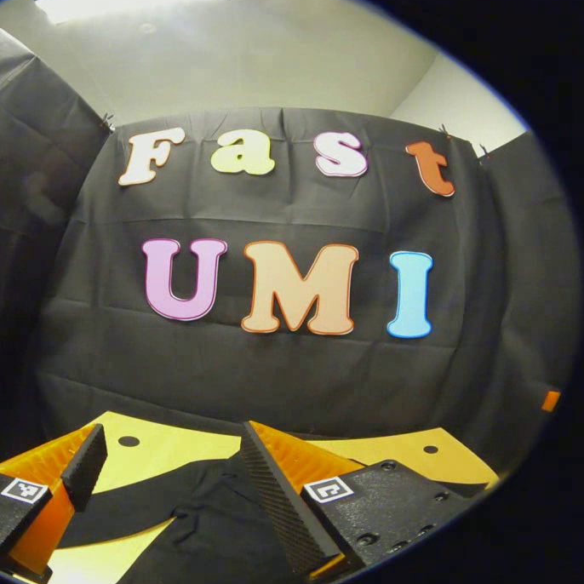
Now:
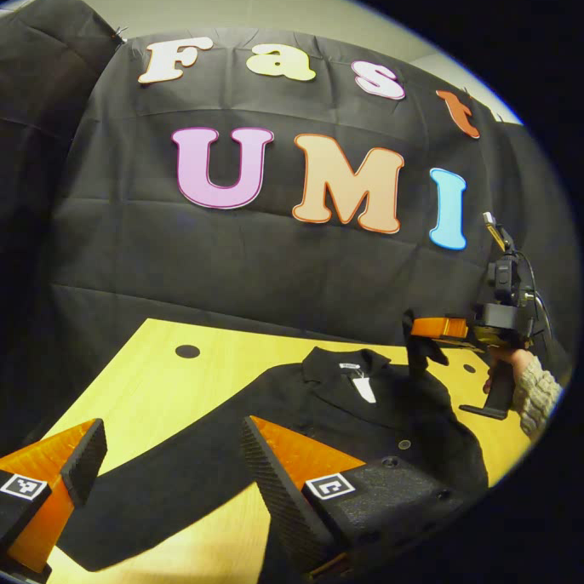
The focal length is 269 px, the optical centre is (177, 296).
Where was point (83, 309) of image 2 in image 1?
[62, 396]
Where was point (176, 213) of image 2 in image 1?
[144, 321]
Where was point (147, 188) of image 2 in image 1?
[121, 295]
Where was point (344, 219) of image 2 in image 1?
[293, 326]
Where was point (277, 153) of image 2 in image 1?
[230, 265]
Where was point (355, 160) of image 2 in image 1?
[304, 263]
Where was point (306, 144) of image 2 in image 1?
[255, 254]
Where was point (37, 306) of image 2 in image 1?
[21, 388]
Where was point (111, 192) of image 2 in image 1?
[90, 297]
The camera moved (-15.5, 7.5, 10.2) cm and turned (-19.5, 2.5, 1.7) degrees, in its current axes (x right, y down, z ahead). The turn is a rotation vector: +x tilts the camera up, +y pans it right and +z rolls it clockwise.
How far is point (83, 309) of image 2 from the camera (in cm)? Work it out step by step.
Match in image 1: (62, 396)
Lens distortion: too large to triangulate
Estimated depth ≈ 90.0 cm
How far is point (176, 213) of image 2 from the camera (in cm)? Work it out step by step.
Match in image 1: (144, 321)
Lens distortion: too large to triangulate
Estimated depth ≈ 76.7 cm
